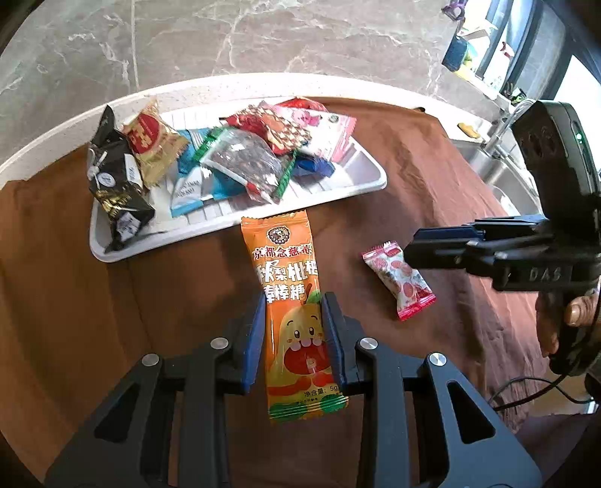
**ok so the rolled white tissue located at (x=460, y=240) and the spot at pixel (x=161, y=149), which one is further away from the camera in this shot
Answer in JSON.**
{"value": null}

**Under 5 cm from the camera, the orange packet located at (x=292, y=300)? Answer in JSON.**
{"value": false}

